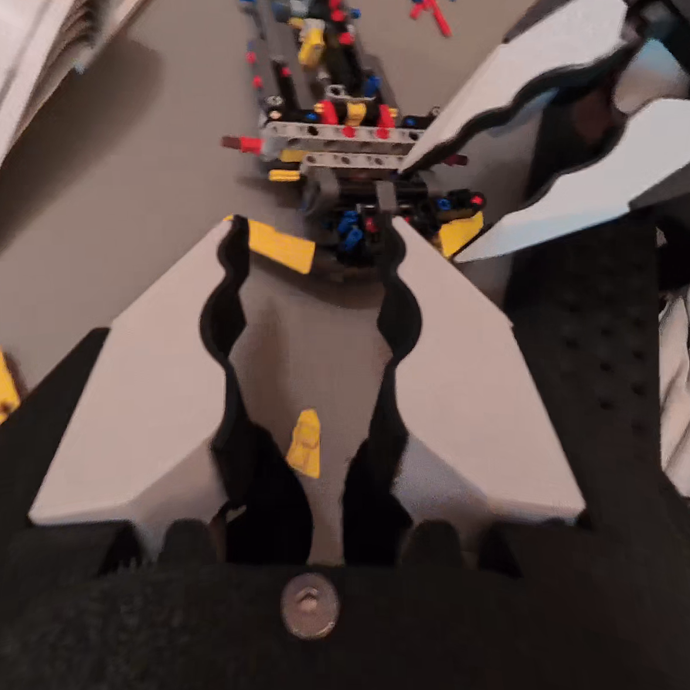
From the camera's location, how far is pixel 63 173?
0.167 metres

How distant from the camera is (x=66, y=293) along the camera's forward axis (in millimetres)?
158

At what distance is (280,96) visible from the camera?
0.199 meters

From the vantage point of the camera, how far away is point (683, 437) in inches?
11.45

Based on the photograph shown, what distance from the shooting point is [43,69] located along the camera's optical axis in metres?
0.141

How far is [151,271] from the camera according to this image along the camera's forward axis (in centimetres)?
17.4

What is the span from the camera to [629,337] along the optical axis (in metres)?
0.268

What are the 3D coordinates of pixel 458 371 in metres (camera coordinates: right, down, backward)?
(0.020, 0.004, -0.087)

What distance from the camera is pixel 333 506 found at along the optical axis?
0.610ft

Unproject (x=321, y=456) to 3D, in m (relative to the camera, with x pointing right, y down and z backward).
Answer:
(-0.010, 0.040, -0.188)

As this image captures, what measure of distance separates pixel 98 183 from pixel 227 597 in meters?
0.171

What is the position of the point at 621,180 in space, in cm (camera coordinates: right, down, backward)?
(10.0, -6.1, -17.1)

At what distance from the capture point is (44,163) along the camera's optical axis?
0.164 m
